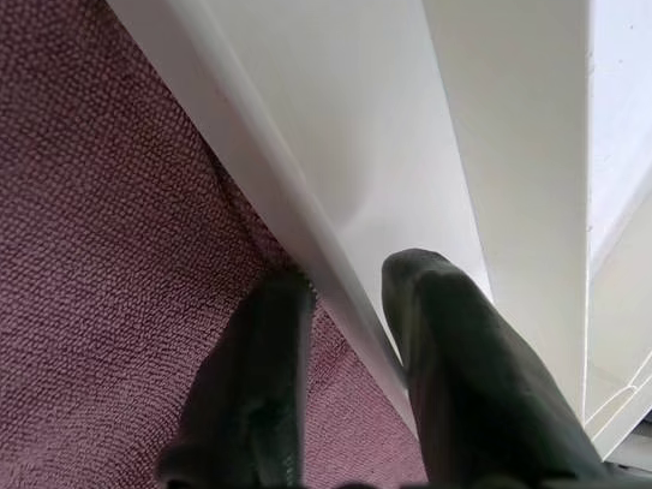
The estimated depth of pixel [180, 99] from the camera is 77 millimetres.
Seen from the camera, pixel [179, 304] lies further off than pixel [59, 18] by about 31 millimetres.
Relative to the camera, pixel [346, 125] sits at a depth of 111 millimetres.
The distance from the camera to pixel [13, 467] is 88 millimetres.
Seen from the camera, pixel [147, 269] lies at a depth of 87 millimetres.
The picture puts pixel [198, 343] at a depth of 101 millimetres.
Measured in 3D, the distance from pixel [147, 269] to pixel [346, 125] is 54 millimetres.
